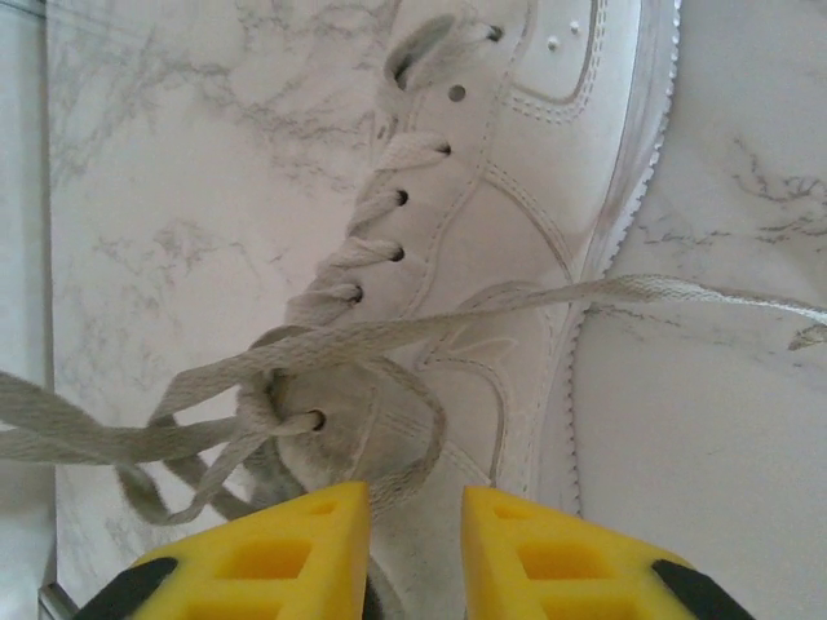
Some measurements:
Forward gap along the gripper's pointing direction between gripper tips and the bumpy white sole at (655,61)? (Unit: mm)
Estimated 86 millimetres.
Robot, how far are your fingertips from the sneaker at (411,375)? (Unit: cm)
2.6 centimetres in a straight line.
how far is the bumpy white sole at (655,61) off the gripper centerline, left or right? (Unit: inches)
About 2.6 inches right.
